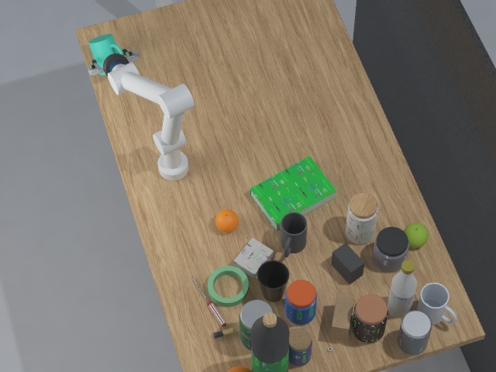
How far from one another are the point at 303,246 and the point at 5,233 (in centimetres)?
129.8

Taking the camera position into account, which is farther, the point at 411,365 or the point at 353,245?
the point at 411,365

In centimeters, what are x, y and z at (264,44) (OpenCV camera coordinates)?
(4.7, -40.1, 348.2)

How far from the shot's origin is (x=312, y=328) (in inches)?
119.69

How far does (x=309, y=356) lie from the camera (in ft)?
9.738

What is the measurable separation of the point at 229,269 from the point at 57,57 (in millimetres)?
1587

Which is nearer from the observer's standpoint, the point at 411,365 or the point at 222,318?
the point at 222,318

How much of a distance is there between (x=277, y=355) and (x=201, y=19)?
1151 mm

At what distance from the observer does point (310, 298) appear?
116.45 inches

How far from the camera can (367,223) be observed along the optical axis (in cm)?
305.5

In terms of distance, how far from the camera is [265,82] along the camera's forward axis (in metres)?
3.416

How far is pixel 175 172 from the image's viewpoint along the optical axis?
3.233 metres

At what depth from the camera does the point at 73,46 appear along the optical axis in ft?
14.486

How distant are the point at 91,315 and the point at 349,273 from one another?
1.133m

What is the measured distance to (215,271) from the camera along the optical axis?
3.097m

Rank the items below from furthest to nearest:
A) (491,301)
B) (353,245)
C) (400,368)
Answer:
(400,368)
(491,301)
(353,245)

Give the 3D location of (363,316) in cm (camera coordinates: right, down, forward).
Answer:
(27.6, 31.1, 292.2)
